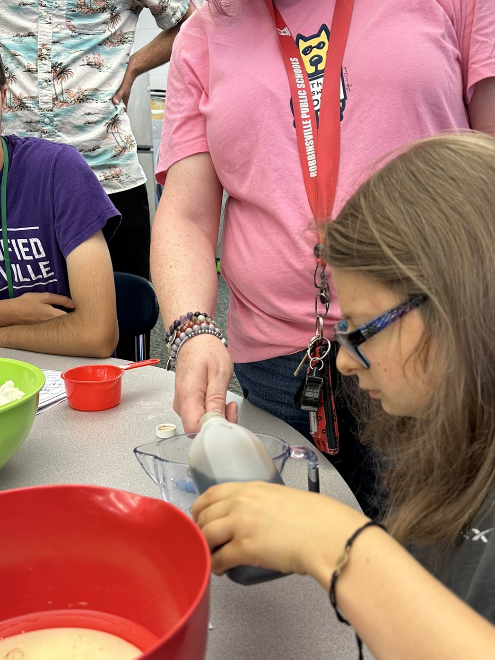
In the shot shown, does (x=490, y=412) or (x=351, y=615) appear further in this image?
(x=490, y=412)

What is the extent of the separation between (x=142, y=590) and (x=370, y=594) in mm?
205

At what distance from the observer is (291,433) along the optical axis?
1.02 m

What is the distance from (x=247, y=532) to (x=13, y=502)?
8.3 inches

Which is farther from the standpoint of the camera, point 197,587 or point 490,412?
point 490,412

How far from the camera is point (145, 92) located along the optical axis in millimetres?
5994

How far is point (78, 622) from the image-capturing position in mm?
584

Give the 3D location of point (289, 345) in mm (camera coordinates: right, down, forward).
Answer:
(66, 26, 1070)

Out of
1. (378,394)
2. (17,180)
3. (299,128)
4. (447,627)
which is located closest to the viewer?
(447,627)

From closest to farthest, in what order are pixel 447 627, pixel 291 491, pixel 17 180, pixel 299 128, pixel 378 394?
1. pixel 447 627
2. pixel 291 491
3. pixel 378 394
4. pixel 299 128
5. pixel 17 180

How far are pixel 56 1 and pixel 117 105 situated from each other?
13.7 inches

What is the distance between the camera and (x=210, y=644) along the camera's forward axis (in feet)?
1.93

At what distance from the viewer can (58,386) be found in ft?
4.06

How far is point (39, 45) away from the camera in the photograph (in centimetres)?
220

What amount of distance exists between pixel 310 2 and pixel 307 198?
300 mm

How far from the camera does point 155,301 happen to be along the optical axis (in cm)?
185

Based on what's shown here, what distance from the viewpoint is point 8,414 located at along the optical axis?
817mm

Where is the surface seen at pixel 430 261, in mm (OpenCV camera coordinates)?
(170, -63, 633)

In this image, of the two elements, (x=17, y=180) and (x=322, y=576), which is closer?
(x=322, y=576)

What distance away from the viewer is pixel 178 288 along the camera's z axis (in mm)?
1073

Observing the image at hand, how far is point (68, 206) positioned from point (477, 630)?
4.82 ft

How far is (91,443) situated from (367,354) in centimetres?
49

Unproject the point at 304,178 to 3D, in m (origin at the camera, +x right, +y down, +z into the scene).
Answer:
(0.08, -0.22, 1.01)
